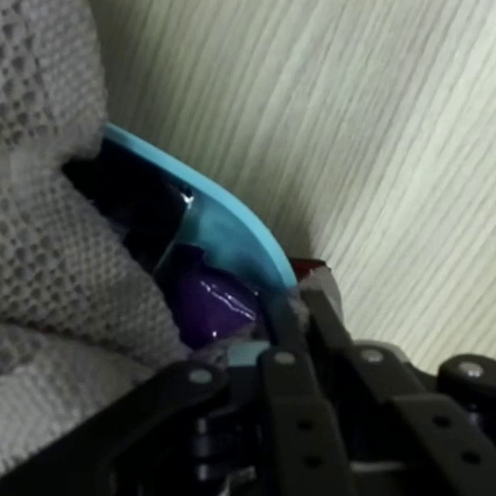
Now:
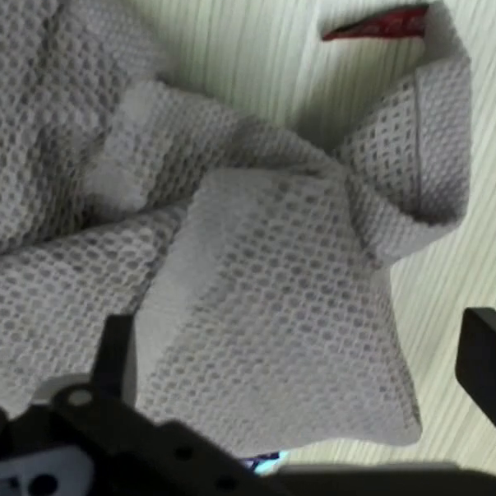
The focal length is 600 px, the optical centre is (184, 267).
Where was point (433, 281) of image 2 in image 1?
hidden
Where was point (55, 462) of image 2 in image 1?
on the gripper
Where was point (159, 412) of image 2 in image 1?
out of view
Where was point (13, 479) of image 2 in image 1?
on the gripper
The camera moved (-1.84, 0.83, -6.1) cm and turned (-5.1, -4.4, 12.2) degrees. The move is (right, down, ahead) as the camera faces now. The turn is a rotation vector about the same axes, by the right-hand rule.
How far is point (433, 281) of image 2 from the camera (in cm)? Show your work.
Match in image 1: hidden, so can't triangulate
Depth ≈ 29.2 cm
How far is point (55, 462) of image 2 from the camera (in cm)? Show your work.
Match in image 1: it moves with the camera, so can't triangulate
Depth ≈ 10.4 cm
